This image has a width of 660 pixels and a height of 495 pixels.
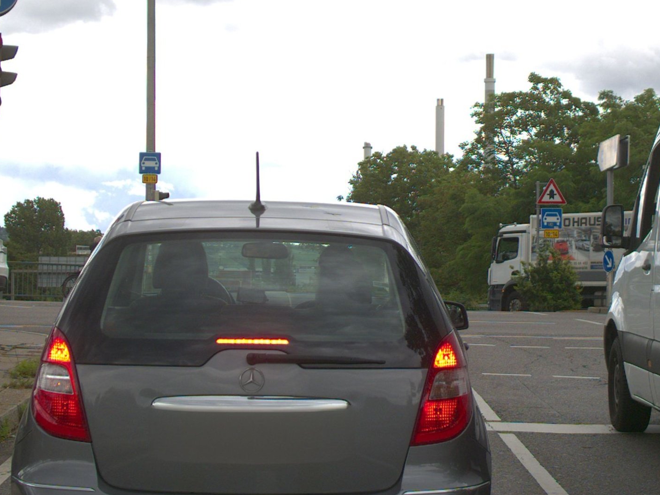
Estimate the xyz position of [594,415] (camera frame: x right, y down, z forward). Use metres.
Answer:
(2.11, 1.33, 12.73)

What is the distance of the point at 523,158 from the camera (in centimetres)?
7560

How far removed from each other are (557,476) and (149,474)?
4603 millimetres

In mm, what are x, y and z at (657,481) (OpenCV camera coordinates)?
(1932, 1373, 9434)

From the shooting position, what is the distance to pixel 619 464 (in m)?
10.1

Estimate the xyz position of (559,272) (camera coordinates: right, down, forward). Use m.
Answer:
(6.46, 0.69, 44.94)

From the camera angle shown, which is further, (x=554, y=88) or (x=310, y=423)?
(x=554, y=88)

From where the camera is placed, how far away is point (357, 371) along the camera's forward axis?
555 cm

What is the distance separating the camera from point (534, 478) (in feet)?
31.0

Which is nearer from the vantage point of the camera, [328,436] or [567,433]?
[328,436]

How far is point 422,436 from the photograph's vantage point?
5513mm

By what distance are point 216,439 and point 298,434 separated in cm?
29

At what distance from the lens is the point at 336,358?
18.2ft

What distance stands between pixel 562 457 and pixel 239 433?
201 inches

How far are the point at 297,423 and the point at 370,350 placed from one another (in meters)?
0.61

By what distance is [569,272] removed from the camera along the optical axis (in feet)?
147

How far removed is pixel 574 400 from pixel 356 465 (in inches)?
342

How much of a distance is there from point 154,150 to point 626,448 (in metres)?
34.0

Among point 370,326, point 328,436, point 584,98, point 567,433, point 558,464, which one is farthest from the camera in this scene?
point 584,98

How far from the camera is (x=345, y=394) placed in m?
5.52

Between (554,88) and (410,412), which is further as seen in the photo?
(554,88)

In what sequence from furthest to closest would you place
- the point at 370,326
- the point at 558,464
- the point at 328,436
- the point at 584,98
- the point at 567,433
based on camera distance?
the point at 584,98 → the point at 567,433 → the point at 558,464 → the point at 370,326 → the point at 328,436

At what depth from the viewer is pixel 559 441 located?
11.2 meters
